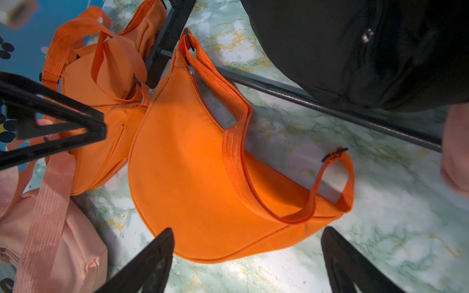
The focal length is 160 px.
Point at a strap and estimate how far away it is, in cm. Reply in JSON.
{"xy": [223, 89], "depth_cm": 25.4}
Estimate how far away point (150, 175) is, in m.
0.232
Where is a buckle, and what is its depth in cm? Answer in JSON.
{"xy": [342, 150], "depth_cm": 20.3}
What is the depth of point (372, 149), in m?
0.199
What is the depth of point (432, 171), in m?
0.179
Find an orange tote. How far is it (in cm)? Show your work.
Position in the image: (235, 211)
Opposite edges: (145, 115), (307, 237)
Size in pixels = √((307 - 145)² + (237 - 115)²) = 203 px
Real size ≈ 27.1 cm
Depth = focal length × real size / size in pixels = 160 × 27.1 / 203 = 21.4 cm
